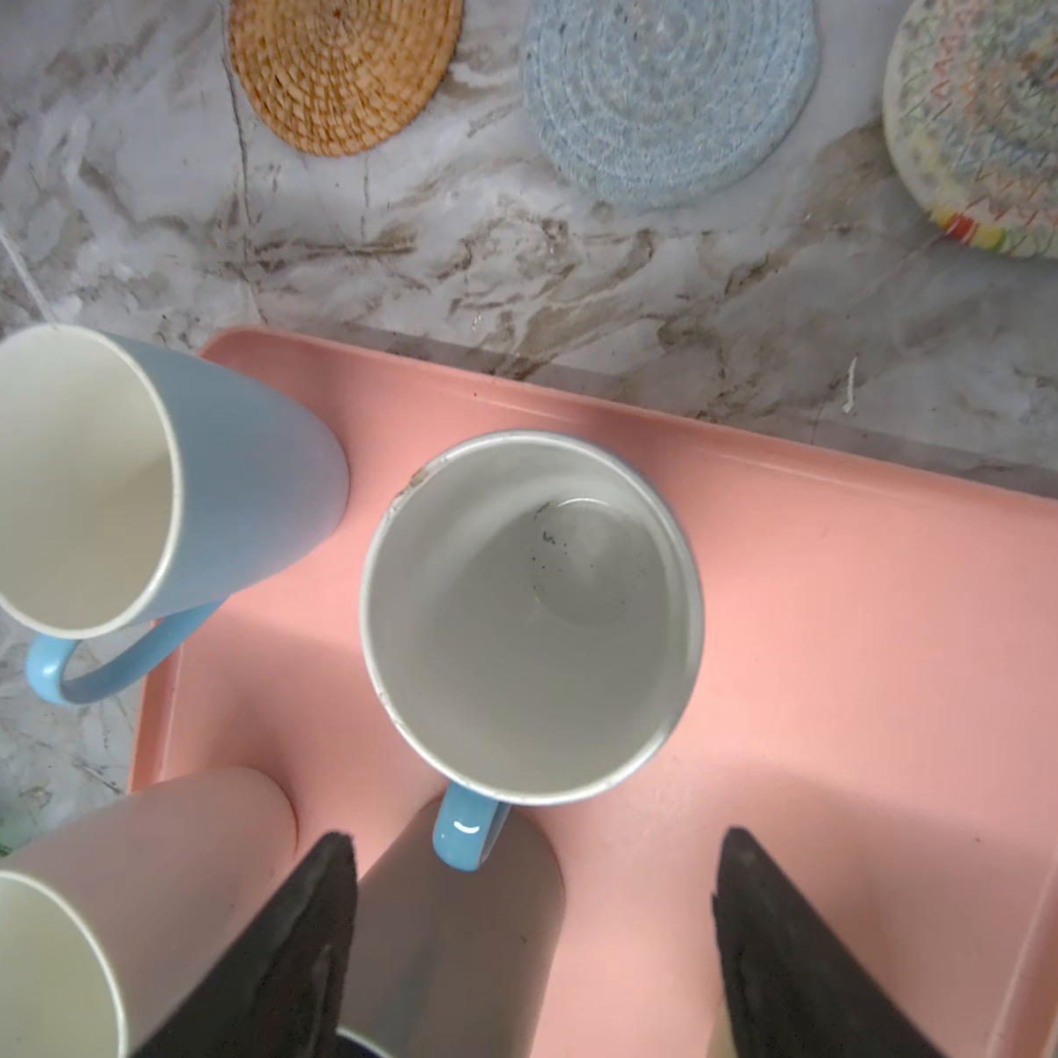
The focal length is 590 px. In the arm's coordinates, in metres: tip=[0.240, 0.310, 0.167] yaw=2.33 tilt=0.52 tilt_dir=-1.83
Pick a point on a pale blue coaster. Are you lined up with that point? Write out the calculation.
Pale blue coaster: at (668, 90)
Going straight down, the gripper lands at: (589, 744)
Error right in the picture ~ 0.012 m
Error up in the picture ~ 0.196 m
Picture right, in the arm's axes = (cos(yaw), sin(yaw)) = (cos(2.33), sin(2.33)) = (-0.688, 0.725)
Picture up, in the arm's axes = (-sin(yaw), cos(yaw)) = (-0.725, -0.688)
Move = error right * picture right + error up * picture up = 0.012 * (-0.688, 0.725) + 0.196 * (-0.725, -0.688) = (-0.150, -0.126) m
Target = tip + move = (0.240, 0.310) + (-0.150, -0.126) = (0.090, 0.184) m
Distance to move = sqrt((-0.150)**2 + (-0.126)**2) = 0.196 m
Lined up (within 0.02 m)? 0.196 >= 0.02, so no
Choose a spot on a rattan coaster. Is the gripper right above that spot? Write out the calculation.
Rattan coaster: at (339, 68)
Going straight down, the gripper lands at: (589, 744)
Error right in the picture ~ -0.123 m
Error up in the picture ~ 0.225 m
Picture right, in the arm's axes = (cos(yaw), sin(yaw)) = (cos(2.33), sin(2.33)) = (-0.688, 0.725)
Picture up, in the arm's axes = (-sin(yaw), cos(yaw)) = (-0.725, -0.688)
Move = error right * picture right + error up * picture up = -0.123 * (-0.688, 0.725) + 0.225 * (-0.725, -0.688) = (-0.079, -0.244) m
Target = tip + move = (0.240, 0.310) + (-0.079, -0.244) = (0.161, 0.066) m
Distance to move = sqrt((-0.079)**2 + (-0.244)**2) = 0.256 m
Lined up (within 0.02 m)? 0.256 >= 0.02, so no
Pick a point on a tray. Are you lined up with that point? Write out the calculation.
Tray: at (950, 633)
Going straight down, the gripper lands at: (589, 744)
Error right in the picture ~ 0.109 m
Error up in the picture ~ 0.012 m
Picture right, in the arm's axes = (cos(yaw), sin(yaw)) = (cos(2.33), sin(2.33)) = (-0.688, 0.725)
Picture up, in the arm's axes = (-sin(yaw), cos(yaw)) = (-0.725, -0.688)
Move = error right * picture right + error up * picture up = 0.109 * (-0.688, 0.725) + 0.012 * (-0.725, -0.688) = (-0.084, 0.071) m
Target = tip + move = (0.240, 0.310) + (-0.084, 0.071) = (0.156, 0.381) m
Distance to move = sqrt((-0.084)**2 + 0.071**2) = 0.110 m
Lined up (within 0.02 m)? 0.110 >= 0.02, so no
